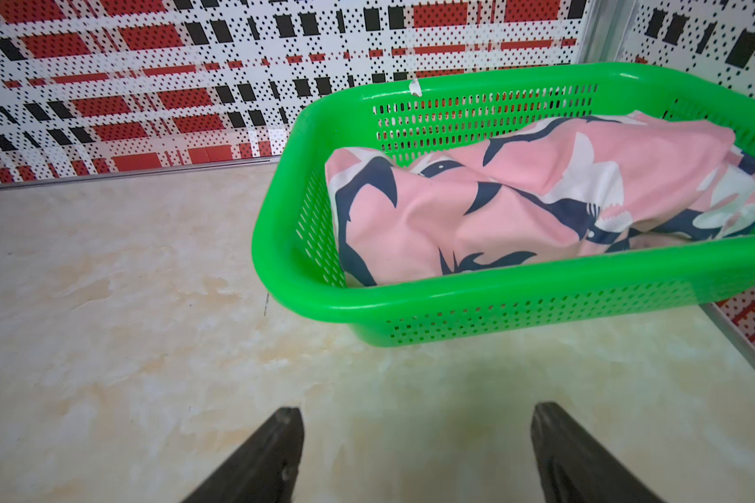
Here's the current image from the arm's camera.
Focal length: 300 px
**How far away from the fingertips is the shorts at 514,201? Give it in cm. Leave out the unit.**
14.9

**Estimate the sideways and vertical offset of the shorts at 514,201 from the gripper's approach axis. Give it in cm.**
right by 6.6 / up by 3.3

